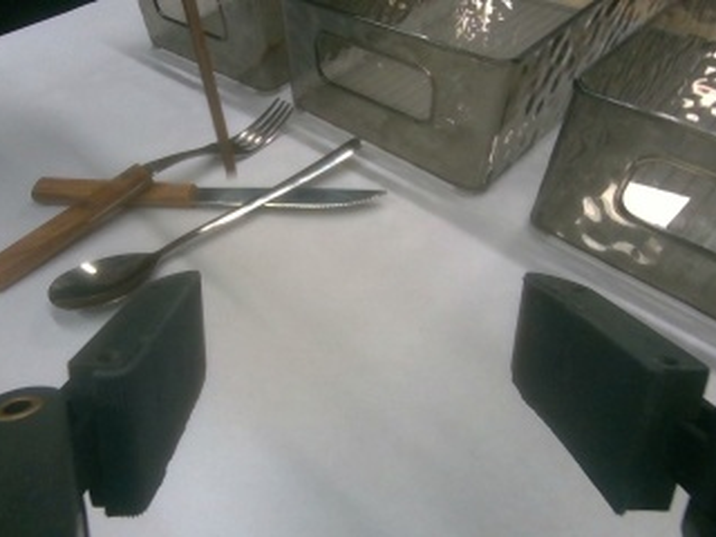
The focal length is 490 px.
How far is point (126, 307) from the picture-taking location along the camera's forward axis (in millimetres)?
81

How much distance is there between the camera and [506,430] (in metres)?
0.19

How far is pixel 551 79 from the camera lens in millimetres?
259

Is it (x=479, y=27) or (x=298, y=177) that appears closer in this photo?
(x=298, y=177)

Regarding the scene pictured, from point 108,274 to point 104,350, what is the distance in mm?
178

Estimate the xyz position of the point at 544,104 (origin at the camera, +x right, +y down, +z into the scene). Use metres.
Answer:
(0.099, -0.088, 0.270)

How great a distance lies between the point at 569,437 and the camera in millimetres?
90

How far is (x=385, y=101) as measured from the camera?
27.1 cm

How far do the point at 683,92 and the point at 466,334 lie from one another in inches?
9.75

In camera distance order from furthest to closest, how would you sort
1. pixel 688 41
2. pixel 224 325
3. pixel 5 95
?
pixel 5 95
pixel 688 41
pixel 224 325

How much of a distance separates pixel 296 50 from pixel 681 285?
0.776 feet

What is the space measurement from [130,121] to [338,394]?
250mm

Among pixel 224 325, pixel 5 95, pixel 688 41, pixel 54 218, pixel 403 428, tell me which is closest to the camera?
pixel 403 428

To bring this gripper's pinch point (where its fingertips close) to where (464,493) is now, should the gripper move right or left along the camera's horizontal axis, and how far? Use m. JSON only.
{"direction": "right", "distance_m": 0.038}

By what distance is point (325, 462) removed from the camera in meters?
0.18

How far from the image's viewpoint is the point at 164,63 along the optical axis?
37.7cm

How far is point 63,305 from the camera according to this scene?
210 millimetres

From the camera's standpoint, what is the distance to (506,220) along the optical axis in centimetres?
26.1

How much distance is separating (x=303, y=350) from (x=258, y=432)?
0.131 ft

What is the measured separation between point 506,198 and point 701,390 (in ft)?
0.69

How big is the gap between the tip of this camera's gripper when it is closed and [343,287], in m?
0.12

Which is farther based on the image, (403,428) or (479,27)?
(479,27)

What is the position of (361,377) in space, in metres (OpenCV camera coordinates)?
(0.001, 0.045, 0.201)

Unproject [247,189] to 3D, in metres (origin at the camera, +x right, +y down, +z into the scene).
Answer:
(-0.063, -0.045, 0.270)

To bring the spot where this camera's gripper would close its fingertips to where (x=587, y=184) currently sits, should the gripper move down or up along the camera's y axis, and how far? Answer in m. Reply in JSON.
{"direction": "up", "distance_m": 0.043}

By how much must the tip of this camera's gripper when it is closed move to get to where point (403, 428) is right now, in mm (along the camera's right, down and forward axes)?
(18, 54, 75)
